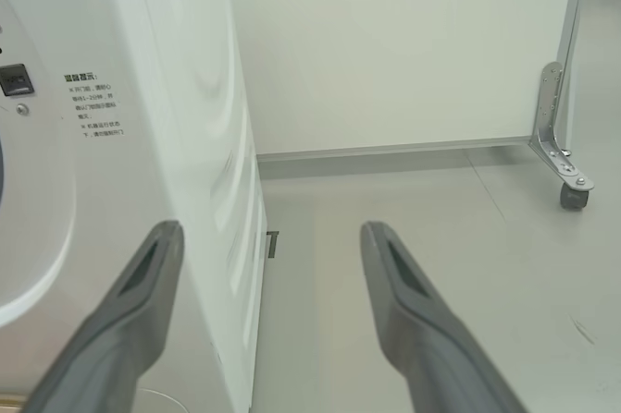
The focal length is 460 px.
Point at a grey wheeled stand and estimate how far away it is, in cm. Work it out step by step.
Pixel: (577, 183)
Edges: (540, 80), (573, 209)
Span in the image = sqrt((573 - 540)**2 + (209 - 80)**2) = 133 px
Actual span ~ 25.1 cm
Distance = focal length * actual span / span in the image = 460 * 25.1 / 133 = 86.8 cm
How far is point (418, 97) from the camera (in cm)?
89.6
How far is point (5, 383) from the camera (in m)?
0.47
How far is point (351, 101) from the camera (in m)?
0.92
